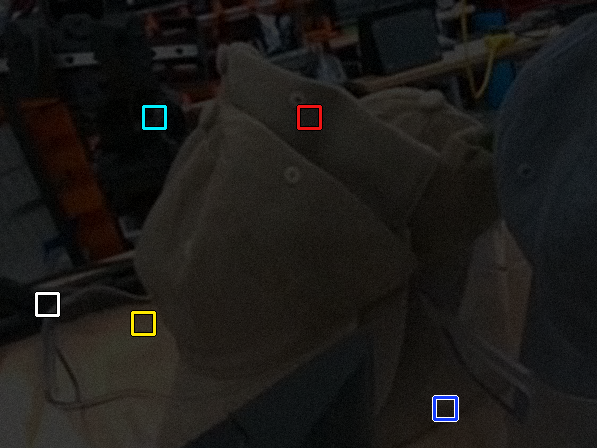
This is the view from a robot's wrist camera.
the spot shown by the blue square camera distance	33.7 cm
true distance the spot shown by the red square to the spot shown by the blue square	15.9 cm
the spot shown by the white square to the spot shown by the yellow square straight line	10.8 cm
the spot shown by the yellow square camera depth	52.2 cm
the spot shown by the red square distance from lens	32.5 cm
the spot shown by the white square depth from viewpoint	58.7 cm
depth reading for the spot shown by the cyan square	70.9 cm
